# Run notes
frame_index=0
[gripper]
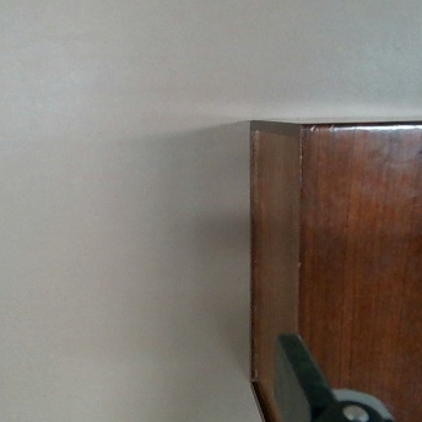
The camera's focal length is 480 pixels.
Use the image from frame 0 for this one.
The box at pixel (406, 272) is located 0.312 m from the end effector's fingertips.
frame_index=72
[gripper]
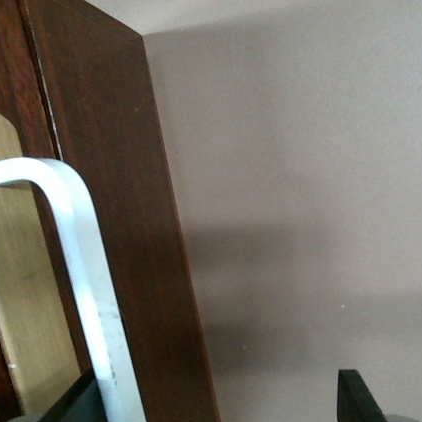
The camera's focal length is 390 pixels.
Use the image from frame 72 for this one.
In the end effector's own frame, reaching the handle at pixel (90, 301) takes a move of 0.041 m to the left, 0.047 m up and 0.035 m back.
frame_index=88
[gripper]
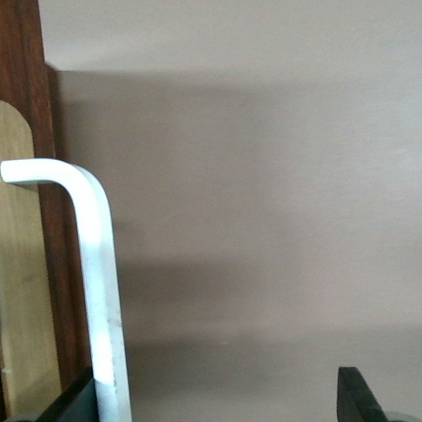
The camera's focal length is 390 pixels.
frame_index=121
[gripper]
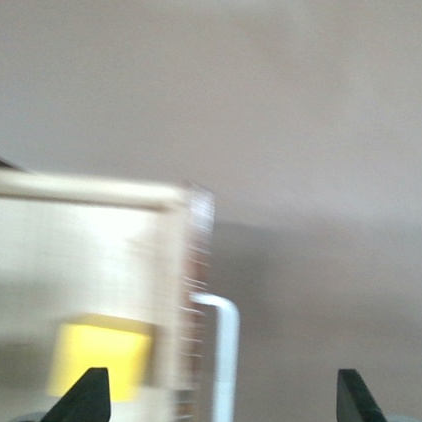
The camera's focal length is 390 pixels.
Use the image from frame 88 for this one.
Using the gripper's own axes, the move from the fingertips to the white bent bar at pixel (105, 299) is 0.037 m to the left, 0.047 m up and 0.031 m back.
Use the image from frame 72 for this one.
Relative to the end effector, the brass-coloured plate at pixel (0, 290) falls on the left.
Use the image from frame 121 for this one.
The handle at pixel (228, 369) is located 0.304 m from the end effector's fingertips.
